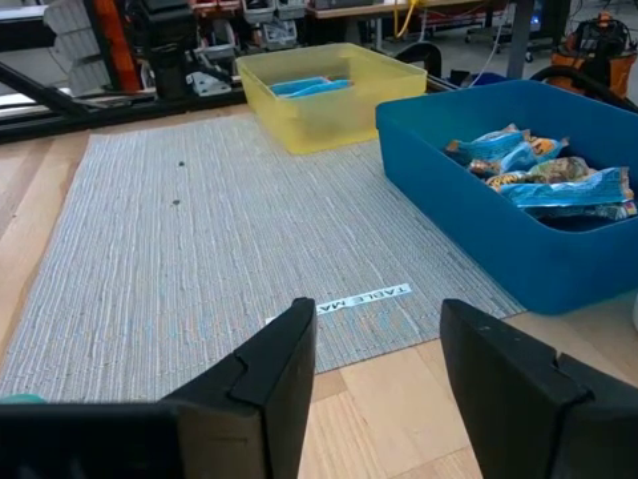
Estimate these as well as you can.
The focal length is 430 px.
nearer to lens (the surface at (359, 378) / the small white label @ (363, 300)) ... the surface at (359, 378)
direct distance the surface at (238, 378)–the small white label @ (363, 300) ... 22.6 centimetres
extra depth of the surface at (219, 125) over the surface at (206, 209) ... 20.2 centimetres
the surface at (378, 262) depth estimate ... 32.0 centimetres
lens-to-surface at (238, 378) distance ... 6.5 centimetres
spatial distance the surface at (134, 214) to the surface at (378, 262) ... 24.1 centimetres
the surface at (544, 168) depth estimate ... 36.5 centimetres
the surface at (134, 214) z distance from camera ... 41.5 centimetres
